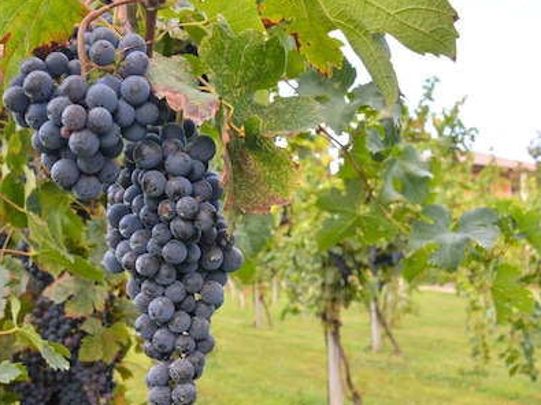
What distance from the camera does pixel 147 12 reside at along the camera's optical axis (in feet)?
3.00

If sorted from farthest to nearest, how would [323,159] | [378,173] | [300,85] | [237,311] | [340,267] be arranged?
[237,311] → [323,159] → [340,267] → [378,173] → [300,85]

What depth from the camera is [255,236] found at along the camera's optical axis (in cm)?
227

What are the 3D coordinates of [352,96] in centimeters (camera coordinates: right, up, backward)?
(23, 30, -189)

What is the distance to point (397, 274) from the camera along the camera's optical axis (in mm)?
6953

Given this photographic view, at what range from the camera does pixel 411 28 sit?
0.96 metres

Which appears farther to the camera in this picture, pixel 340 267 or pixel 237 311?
pixel 237 311

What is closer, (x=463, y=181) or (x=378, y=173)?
(x=378, y=173)

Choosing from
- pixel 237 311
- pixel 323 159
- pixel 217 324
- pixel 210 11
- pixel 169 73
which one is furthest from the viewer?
pixel 237 311

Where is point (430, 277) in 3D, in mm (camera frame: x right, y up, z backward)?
(1297, -604, -5368)

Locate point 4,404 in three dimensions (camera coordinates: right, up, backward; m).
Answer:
(-0.66, -0.51, -1.72)

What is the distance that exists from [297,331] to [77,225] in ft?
43.9

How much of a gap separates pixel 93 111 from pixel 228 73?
0.19 metres

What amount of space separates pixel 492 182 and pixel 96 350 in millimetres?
7207

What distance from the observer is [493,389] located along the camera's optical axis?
9.31 meters

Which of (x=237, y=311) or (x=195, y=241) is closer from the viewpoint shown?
(x=195, y=241)

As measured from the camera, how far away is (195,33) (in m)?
1.14

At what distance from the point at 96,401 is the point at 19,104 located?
5.45 ft

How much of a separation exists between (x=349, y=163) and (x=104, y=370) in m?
1.10

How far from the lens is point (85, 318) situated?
2.15m

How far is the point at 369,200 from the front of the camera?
236 centimetres

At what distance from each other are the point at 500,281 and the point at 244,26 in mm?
1574

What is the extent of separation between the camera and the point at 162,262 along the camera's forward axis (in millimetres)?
933
